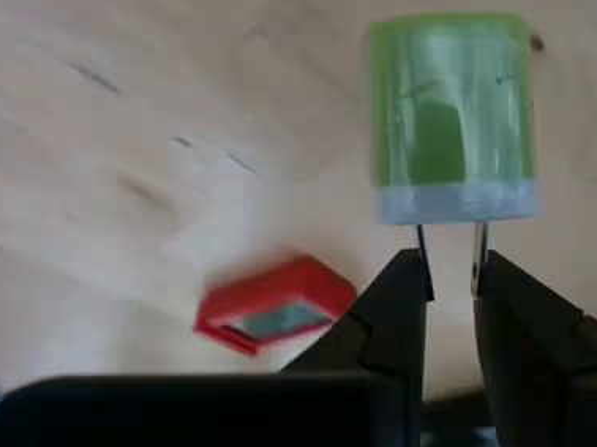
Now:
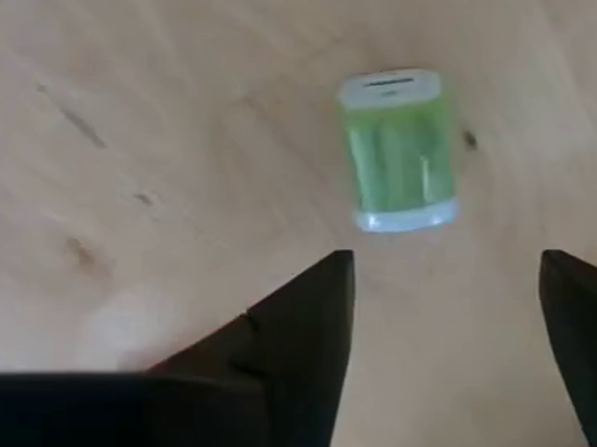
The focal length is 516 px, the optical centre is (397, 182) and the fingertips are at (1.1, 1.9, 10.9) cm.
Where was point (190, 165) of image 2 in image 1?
[217, 102]
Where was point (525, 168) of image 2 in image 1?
out of view
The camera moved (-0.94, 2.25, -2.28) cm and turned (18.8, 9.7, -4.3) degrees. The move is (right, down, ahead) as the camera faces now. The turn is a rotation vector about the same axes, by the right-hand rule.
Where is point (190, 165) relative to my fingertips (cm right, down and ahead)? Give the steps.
In image 1: (217, 102)
Lens distortion: small
Corrected for the turn = (217, 102) rotated by (-18.8, -9.7, 4.3) degrees = (112, 256)
Disparity in y = 256 - 165 = 91 px
Pixels from centre = 256 - 182 = 74 px
Depth = (focal length * move down - pixels from centre * move ahead) / disparity = (516 * 2.25 - 74 * (-2.28)) / 91 = (1161 - (-168.72)) / 91 = 1329.72 / 91 = 14.6 cm
Right of the camera = (x - centre x) * depth / focal length = (190 - 397) * 14.6 / 516 = -5.9 cm
Down from the camera = (y - centre y) * depth / focal length = (165 - 182) * 14.6 / 516 = -0.5 cm
Offset = (right, down, depth) - fingertips = (-5.9, -0.5, 14.6) - (1.1, 1.9, 10.9) = (-7.0, -2.4, 3.7) cm
Between the fingers? no
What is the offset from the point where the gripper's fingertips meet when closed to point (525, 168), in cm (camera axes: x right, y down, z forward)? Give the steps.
In image 1: out of view, so can't triangulate
Estimated depth: about 15.9 cm
Right of the camera = (x - centre x) * depth / focal length = (525 - 397) * 15.9 / 516 = 3.9 cm
Down from the camera = (y - centre y) * depth / focal length = (168 - 182) * 15.9 / 516 = -0.4 cm
Offset = (right, down, depth) - fingertips = (3.9, -0.4, 15.9) - (1.1, 1.9, 10.9) = (2.8, -2.3, 5.0) cm
Between the fingers? no
